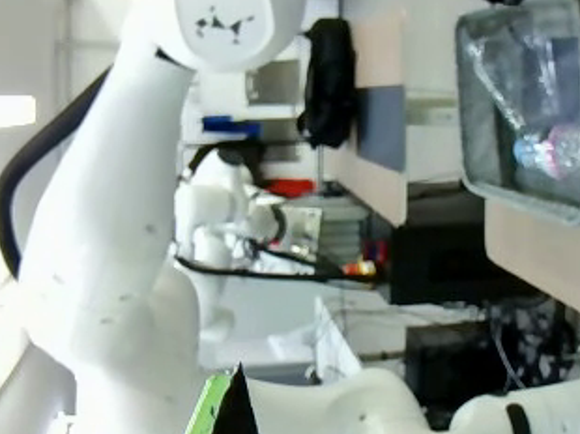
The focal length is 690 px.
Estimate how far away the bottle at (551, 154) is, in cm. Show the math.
Actual size ≈ 4.6 cm
Endpoints: (546, 136), (559, 179)
Size in the image = √((559 − 546)² + (179 − 136)²) = 45 px
Distance from the camera = focal length × actual size ÷ size in the image = 690 × 4.6 ÷ 45 = 70.5 cm
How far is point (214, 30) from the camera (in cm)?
35.2
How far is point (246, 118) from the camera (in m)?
5.454
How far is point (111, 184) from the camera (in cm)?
44.1
